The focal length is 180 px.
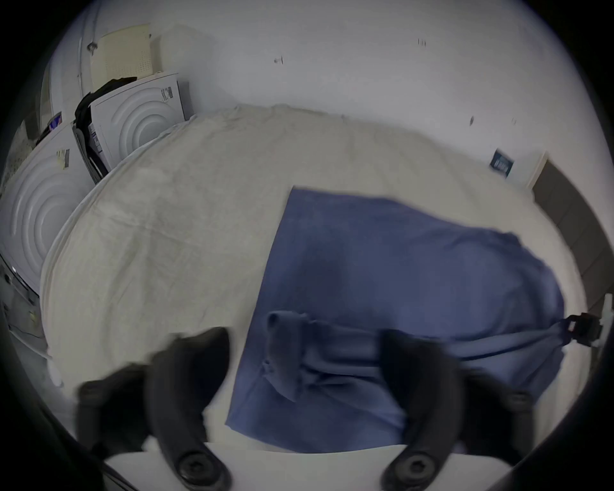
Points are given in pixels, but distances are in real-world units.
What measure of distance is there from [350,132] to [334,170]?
11.15 inches

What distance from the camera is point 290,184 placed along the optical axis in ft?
0.876

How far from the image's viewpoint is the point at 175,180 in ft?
0.907

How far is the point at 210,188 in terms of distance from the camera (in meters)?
0.259

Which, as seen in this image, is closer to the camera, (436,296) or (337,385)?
(337,385)

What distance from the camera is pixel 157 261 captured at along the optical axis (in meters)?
0.175

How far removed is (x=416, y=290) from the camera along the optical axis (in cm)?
17.3

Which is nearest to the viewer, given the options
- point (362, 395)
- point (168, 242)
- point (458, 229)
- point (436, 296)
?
point (362, 395)

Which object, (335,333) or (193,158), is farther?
(193,158)

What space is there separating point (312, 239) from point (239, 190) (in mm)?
143

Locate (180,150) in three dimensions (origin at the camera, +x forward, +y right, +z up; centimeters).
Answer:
(37.5, -34.8, 26.5)

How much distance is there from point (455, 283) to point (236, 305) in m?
0.254

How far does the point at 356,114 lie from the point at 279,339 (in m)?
0.957

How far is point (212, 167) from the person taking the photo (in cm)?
30.2

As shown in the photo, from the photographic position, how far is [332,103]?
27.57 inches

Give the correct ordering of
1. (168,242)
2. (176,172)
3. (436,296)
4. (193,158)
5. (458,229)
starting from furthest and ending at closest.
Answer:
(193,158) > (176,172) > (458,229) > (168,242) > (436,296)

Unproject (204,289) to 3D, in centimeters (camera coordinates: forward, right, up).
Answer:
(16.2, -10.4, -4.3)

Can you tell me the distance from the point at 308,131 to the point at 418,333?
516 mm

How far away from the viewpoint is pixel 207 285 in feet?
0.541

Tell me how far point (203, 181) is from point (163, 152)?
0.312 meters

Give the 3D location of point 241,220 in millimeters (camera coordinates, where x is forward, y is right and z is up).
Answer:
(219, -83, 33)

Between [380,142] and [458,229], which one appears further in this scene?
[380,142]

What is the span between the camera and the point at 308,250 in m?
0.196
